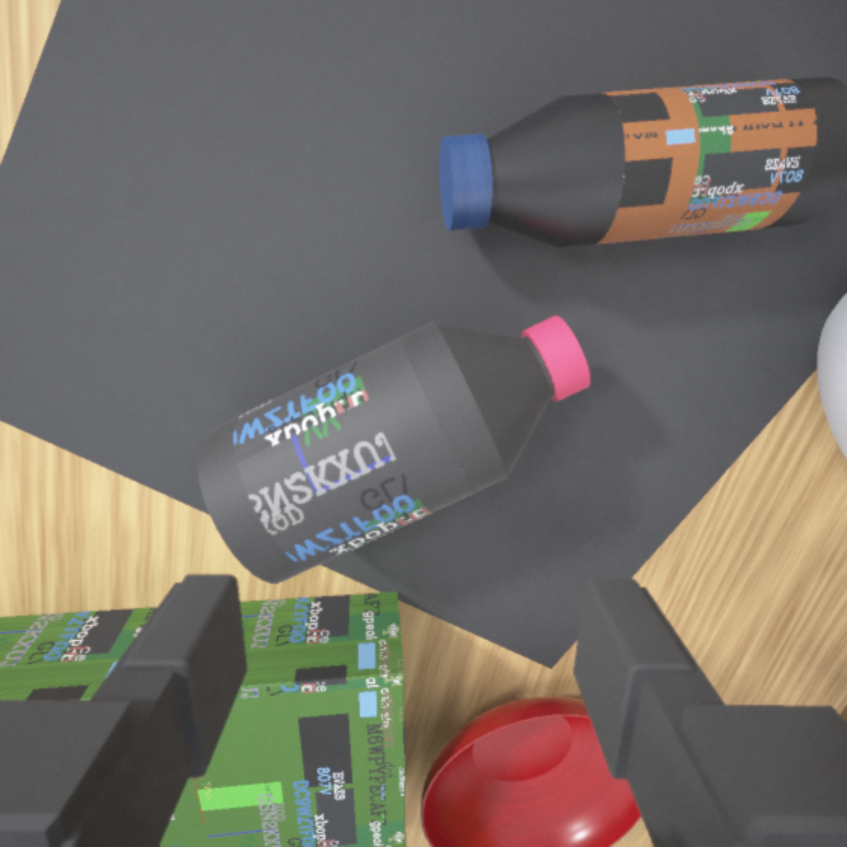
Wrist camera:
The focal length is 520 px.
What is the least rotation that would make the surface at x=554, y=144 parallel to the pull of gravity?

Roughly 57 deg

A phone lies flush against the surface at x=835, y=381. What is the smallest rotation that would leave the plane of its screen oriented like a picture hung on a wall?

Roughly 25 deg

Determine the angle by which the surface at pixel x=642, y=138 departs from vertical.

Roughly 72 deg

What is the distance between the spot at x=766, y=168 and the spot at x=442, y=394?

Roughly 128 mm

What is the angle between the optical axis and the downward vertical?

Roughly 22 deg

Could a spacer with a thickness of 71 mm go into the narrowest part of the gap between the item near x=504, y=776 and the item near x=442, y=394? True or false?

True

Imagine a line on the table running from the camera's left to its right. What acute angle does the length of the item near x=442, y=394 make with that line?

Roughly 25 deg

